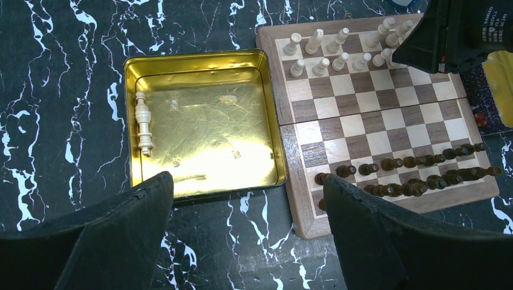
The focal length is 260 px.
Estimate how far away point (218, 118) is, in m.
0.347
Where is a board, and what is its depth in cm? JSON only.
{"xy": [374, 114], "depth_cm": 35.3}
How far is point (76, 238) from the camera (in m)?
0.066
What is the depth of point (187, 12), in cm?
37.6
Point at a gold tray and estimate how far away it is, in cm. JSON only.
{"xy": [216, 139], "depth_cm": 34.1}
